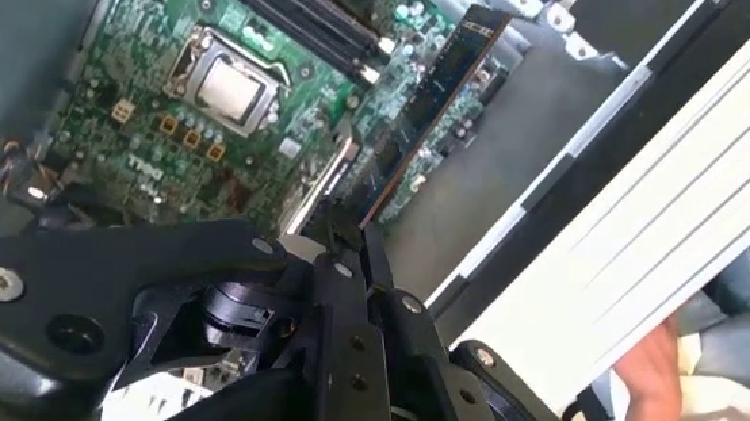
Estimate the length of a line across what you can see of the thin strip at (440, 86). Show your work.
True size ≈ 6.7 cm
Endpoints: (352, 212), (495, 9)
Size in pixels = √((495 - 352)² + (212 - 9)²) = 248 px
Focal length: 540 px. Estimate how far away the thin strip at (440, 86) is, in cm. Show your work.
Distance from the camera = focal length × true size / size in pixels = 540 × 6.7 / 248 = 14.6 cm
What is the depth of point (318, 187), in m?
0.334
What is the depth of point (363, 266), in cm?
13.8
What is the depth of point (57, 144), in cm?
38.1
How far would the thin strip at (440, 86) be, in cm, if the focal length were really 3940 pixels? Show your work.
Distance from the camera = focal length × true size / size in pixels = 3940 × 6.7 / 248 = 106.4 cm
